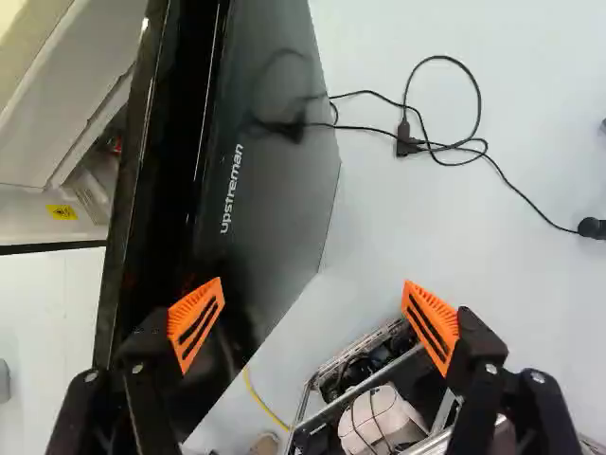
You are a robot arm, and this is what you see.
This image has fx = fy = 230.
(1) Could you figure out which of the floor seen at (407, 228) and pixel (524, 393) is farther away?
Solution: the floor seen at (407, 228)
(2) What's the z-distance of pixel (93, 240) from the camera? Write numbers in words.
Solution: thirty-five centimetres
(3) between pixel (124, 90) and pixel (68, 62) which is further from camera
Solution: pixel (124, 90)
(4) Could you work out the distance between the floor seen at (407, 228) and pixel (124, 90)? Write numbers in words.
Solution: eighty-six centimetres
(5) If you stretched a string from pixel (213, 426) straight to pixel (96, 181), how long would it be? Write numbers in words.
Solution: one hundred sixteen centimetres
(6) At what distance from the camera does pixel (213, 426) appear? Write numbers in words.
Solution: one hundred three centimetres
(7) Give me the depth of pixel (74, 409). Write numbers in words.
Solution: nine centimetres
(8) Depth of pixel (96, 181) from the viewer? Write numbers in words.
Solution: forty-one centimetres
